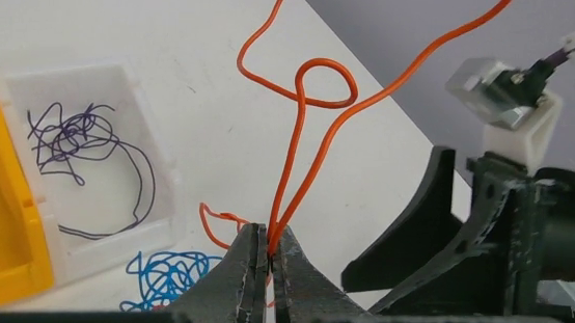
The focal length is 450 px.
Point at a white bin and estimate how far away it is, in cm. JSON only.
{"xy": [90, 208], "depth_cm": 43.0}
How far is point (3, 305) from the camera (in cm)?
36.7
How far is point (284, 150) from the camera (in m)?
0.57
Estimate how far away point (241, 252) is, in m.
0.11
